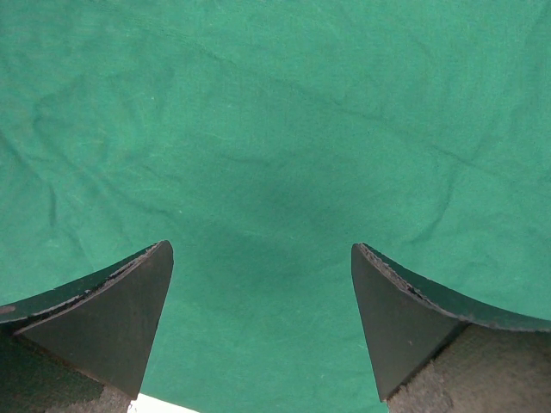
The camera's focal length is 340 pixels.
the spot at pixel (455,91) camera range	26.7 cm
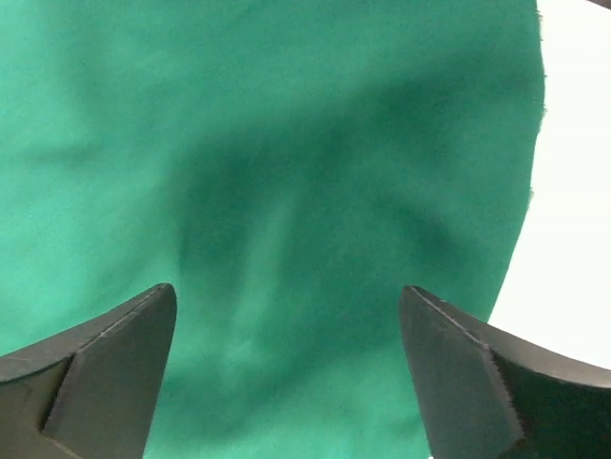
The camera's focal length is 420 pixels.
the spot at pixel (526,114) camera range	14.8 cm
